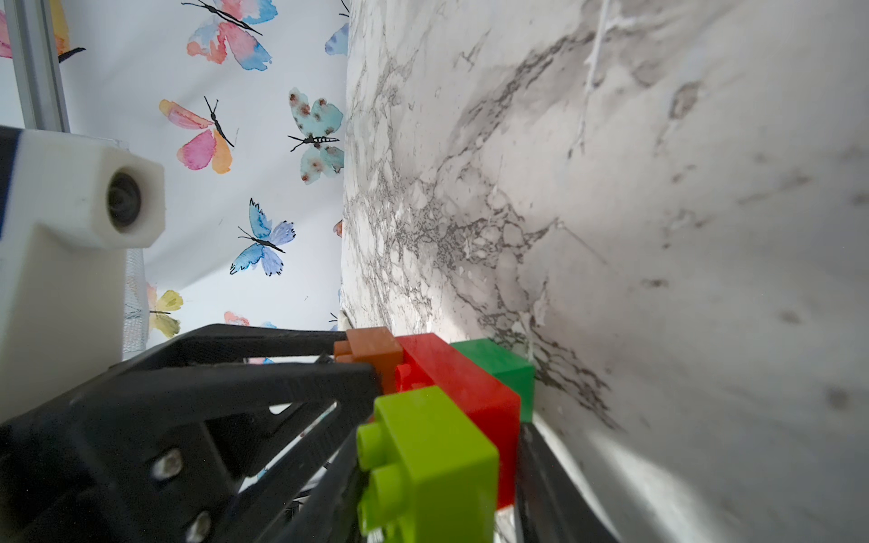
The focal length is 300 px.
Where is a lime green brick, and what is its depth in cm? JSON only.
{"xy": [430, 459], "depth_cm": 6.2}
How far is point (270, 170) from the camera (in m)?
0.588
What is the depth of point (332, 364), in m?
0.117
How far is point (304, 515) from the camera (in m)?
0.063
